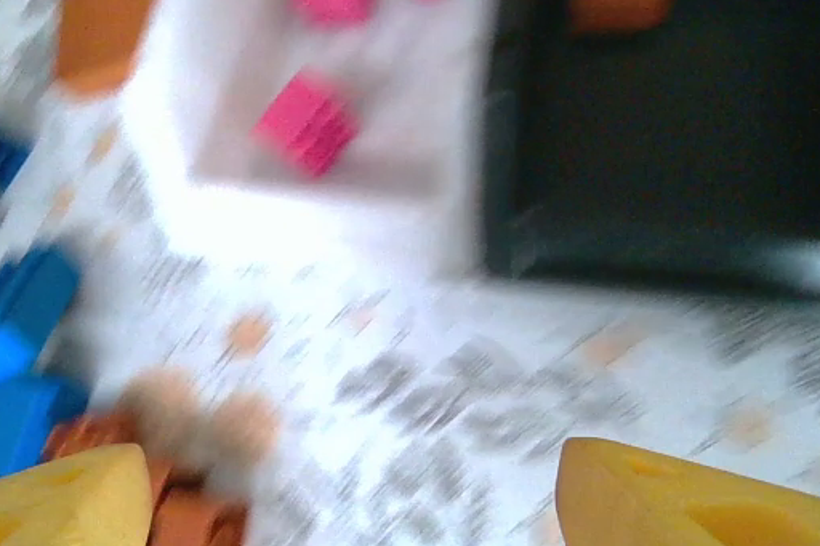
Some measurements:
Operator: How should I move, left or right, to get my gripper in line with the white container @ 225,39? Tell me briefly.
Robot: Left.
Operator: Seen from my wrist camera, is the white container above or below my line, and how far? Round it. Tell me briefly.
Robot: Roughly 4 cm up.
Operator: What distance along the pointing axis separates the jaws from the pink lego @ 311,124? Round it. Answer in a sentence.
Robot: It's 17 cm.
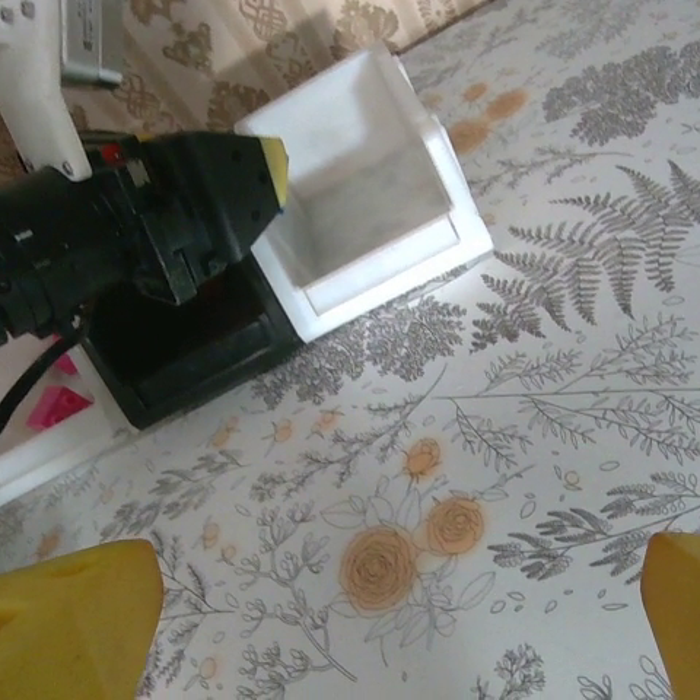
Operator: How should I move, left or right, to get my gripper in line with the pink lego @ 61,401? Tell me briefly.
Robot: Left.
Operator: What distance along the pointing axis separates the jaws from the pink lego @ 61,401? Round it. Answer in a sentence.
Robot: It's 28 cm.
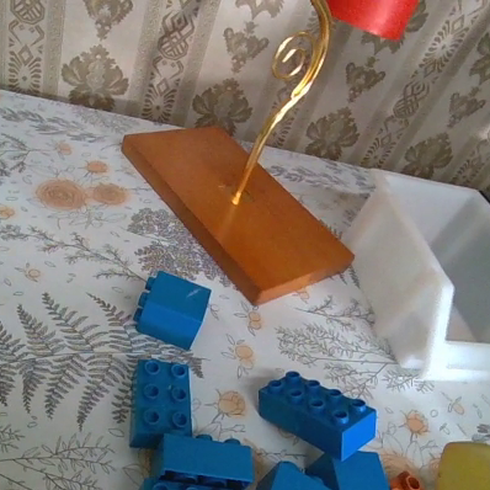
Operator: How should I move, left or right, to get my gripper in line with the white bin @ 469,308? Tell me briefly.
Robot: Right.
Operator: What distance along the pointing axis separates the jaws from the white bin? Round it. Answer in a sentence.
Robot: It's 30 cm.
